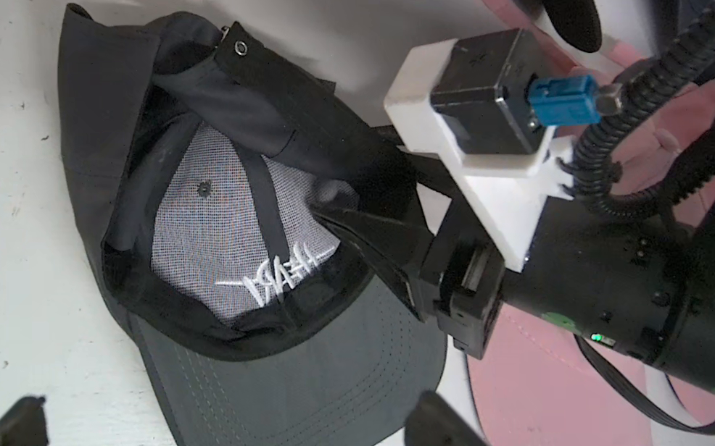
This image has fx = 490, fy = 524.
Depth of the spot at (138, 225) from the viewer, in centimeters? I'd say 24.3 centimeters.
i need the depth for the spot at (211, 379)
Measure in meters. Somewhere near 0.262 meters.
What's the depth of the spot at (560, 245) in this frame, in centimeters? Around 23.3 centimeters.
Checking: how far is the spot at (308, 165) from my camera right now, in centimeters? The spot at (308, 165) sits about 27.8 centimeters away.
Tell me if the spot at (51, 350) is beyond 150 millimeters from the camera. yes
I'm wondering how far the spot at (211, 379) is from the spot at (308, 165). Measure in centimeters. approx 12.0 centimeters
